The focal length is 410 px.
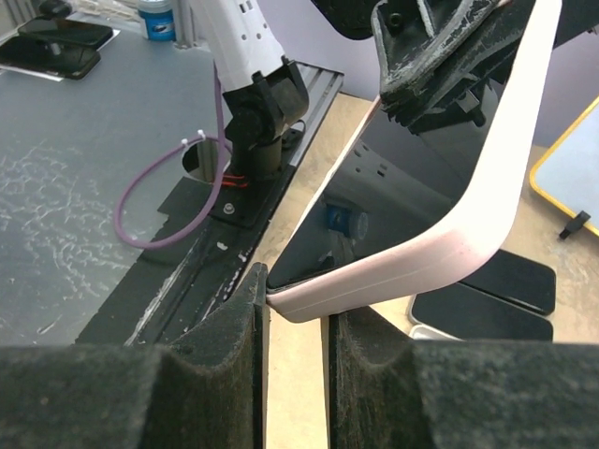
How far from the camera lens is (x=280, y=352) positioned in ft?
1.30

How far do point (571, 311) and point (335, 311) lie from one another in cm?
46.7

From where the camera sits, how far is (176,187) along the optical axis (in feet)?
1.70

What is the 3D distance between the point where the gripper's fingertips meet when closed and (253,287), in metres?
0.04

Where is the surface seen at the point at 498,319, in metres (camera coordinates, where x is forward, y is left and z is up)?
(0.430, -0.213, -0.102)

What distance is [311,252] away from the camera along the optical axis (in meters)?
0.12

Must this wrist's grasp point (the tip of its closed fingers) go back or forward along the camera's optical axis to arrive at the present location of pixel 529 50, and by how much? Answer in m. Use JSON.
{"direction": "back", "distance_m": 0.043}

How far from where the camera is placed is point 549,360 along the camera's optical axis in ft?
0.11

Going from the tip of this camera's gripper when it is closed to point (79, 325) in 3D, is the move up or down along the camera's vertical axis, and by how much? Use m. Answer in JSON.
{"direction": "down", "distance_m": 0.080}

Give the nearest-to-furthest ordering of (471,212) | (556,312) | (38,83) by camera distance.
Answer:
1. (471,212)
2. (556,312)
3. (38,83)

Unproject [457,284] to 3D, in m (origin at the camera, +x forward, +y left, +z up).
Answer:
(0.455, -0.178, -0.068)

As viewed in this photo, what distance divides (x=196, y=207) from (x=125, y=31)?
0.48m

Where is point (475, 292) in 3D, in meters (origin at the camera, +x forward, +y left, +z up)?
(0.449, -0.197, -0.076)

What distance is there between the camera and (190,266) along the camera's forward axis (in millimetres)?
447

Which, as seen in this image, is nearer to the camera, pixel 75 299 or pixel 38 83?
pixel 75 299

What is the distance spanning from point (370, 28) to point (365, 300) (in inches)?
10.51

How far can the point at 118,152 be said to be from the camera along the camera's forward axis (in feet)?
1.81

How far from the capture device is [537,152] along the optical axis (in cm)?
63.6

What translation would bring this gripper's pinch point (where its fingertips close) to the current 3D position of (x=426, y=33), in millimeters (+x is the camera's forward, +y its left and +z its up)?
(21, -54, 98)

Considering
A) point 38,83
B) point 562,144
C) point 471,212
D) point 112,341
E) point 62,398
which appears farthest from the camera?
point 38,83

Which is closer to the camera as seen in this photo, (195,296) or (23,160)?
(195,296)

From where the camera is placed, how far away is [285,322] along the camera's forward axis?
0.42 m

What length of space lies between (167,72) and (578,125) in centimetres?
62.2

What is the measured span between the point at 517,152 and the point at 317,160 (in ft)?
1.68

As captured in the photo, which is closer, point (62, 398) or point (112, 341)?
point (62, 398)

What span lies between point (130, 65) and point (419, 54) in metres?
0.67

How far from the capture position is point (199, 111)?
2.050ft
